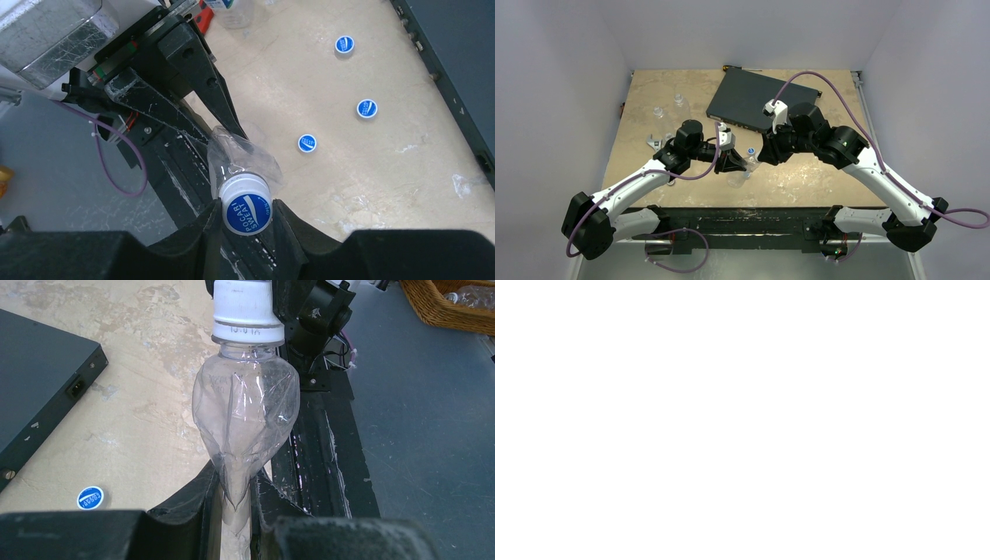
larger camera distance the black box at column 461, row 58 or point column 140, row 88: The black box at column 461, row 58.
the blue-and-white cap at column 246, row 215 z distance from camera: 13.7 centimeters.
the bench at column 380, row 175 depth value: 37.9 centimeters.
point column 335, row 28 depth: 42.1 centimeters.
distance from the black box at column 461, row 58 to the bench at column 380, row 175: 18.5 centimeters.
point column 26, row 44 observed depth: 9.1 centimeters.
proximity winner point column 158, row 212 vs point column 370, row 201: Point column 370, row 201.
